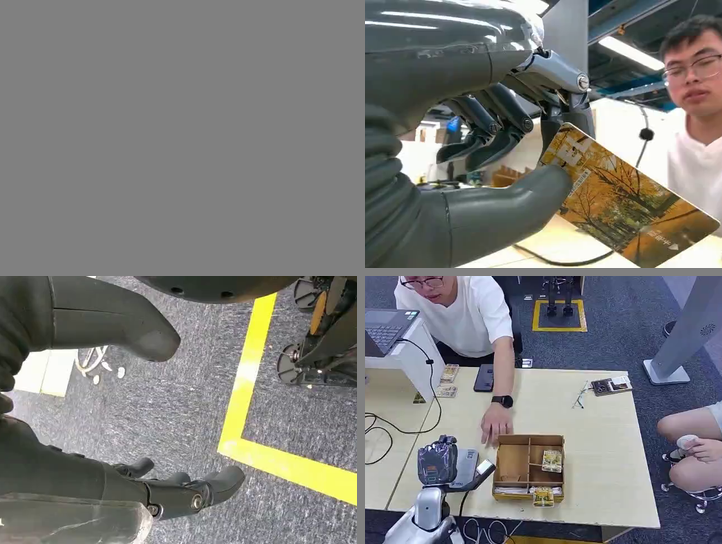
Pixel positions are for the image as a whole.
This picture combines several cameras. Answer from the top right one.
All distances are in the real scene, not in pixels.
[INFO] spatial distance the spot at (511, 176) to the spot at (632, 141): 22.7 inches.
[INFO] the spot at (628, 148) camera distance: 17.4 inches.
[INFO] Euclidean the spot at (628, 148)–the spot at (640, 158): 1.5 inches.
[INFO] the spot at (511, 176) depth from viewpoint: 36.4 inches.
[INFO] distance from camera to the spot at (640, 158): 17.9 inches.
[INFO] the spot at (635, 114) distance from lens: 17.9 inches.
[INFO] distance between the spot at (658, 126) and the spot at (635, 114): 3.2 inches.
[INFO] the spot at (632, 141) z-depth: 17.7 inches.
